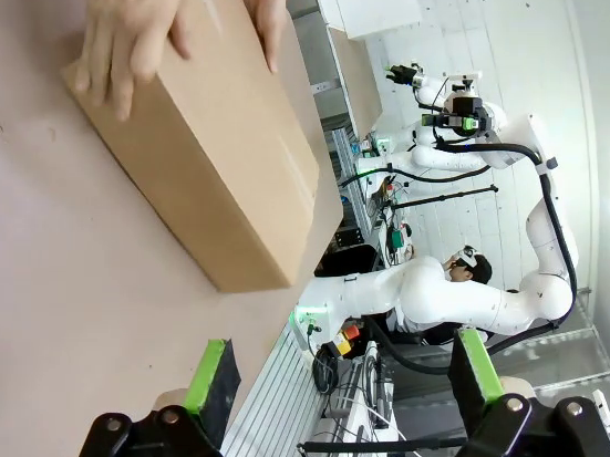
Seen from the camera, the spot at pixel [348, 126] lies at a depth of 193.3 cm.
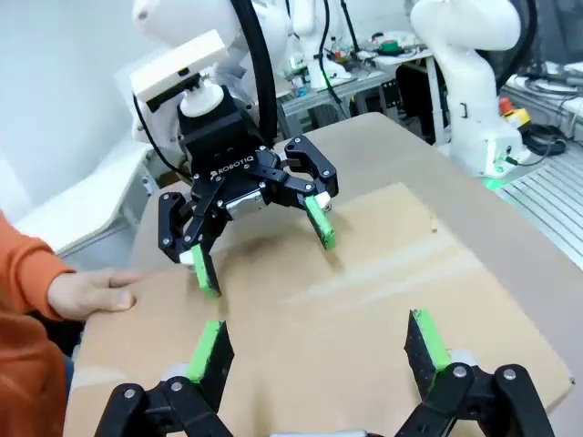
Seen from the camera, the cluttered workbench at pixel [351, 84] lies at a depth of 145.8 cm.
